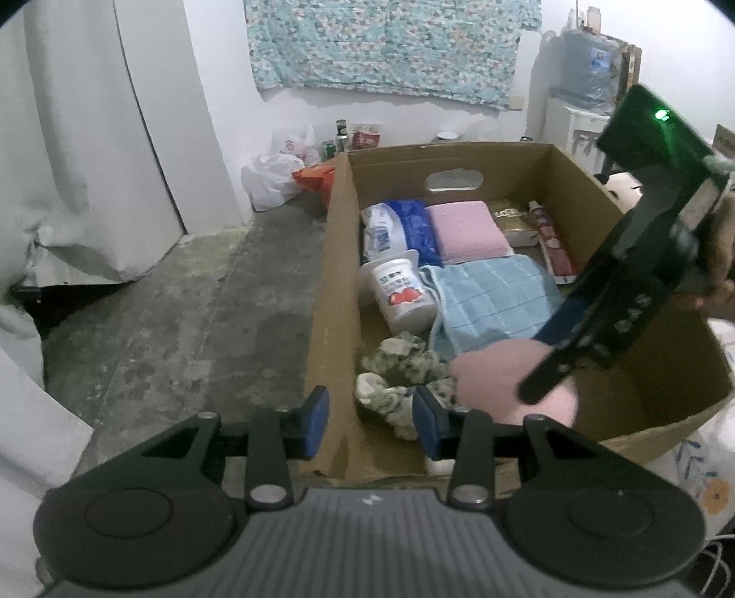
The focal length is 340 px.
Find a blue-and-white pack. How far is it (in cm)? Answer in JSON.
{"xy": [405, 225], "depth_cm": 36.9}
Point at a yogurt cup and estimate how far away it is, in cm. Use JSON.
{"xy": [405, 295], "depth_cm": 28.6}
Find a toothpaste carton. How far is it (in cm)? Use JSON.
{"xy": [552, 244], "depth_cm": 36.9}
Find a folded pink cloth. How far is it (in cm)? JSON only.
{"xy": [469, 227], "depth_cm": 38.9}
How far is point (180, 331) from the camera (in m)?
0.927
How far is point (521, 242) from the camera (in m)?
0.392
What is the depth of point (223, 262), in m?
1.135
